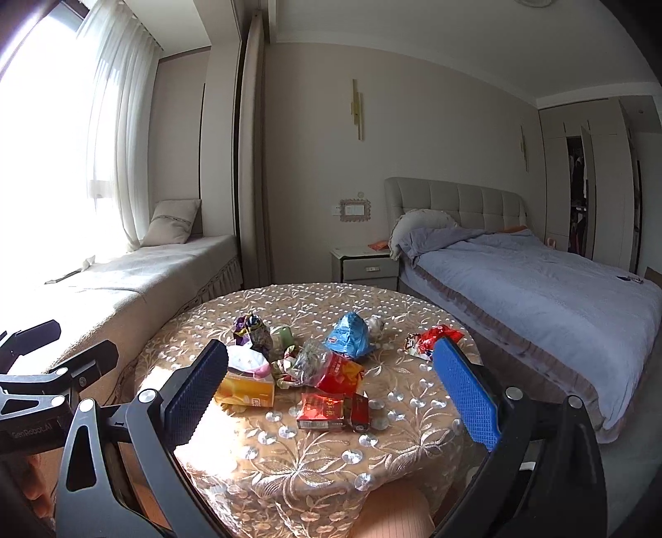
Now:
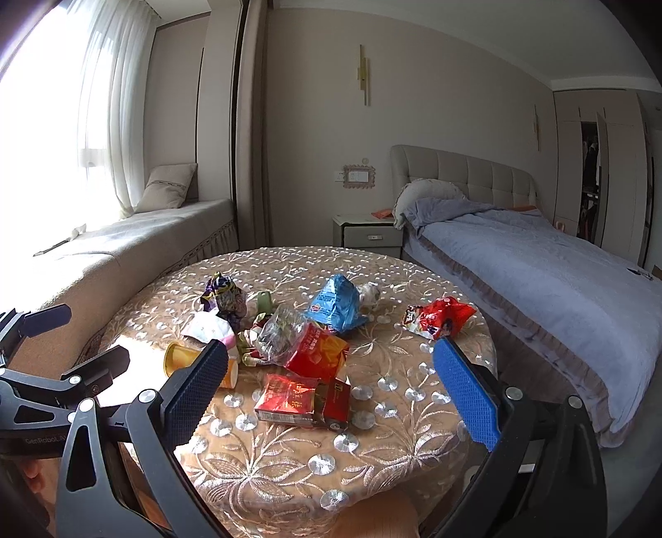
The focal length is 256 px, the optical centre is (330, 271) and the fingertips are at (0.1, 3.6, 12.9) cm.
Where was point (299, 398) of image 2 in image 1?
[332, 408]
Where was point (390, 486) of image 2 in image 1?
[405, 470]
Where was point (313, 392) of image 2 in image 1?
[342, 403]
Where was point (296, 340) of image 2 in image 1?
[322, 366]
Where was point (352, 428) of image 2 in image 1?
[372, 430]
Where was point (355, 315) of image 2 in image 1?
[366, 344]
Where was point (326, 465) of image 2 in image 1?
[356, 457]
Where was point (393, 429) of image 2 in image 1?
[403, 428]
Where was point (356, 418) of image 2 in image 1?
[374, 422]
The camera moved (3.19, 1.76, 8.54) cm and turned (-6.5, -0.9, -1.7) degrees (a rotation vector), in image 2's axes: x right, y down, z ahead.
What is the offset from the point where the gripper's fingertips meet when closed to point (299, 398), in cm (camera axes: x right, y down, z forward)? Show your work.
Same point in image 1: (332, 408)
Lens distortion: too large to triangulate
Depth ≈ 22.4 cm
Right of the camera ≈ -3.0 cm
Down from the camera ≈ 12.2 cm
From the fingertips = (right, down, depth) − fingertips = (-3.0, 12.2, 22.4) − (0.1, 3.6, 12.9) = (-3.1, 8.6, 9.5) cm
Would the fingertips close on that exact spot? no
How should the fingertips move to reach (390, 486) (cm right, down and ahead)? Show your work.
Same point in image 1: (405, 470)
Lens distortion: significant, but it mostly cancels in the depth
Corrected for the turn = (405, 470) rotated by (6.5, 0.9, 1.7) degrees = (398, 430)
Shift in y = 430 − 486 = -56 px
Pixels from centre = 430 − 271 = 159 px
Depth = (focal length × move down − pixels from centre × move ahead) ÷ shift = (256 × 1.76 − 159 × 8.54) ÷ (-56) = (450.56 − 1357.86) ÷ (-56) = -907.3 ÷ (-56) = 16.2 cm
Right of the camera ≈ 5.4 cm
Down from the camera ≈ 19.1 cm
From the fingertips = (right, down, depth) − fingertips = (5.4, 19.1, 16.2) − (0.1, 3.6, 12.9) = (5.3, 15.5, 3.3) cm
Would the fingertips close on that exact spot? no
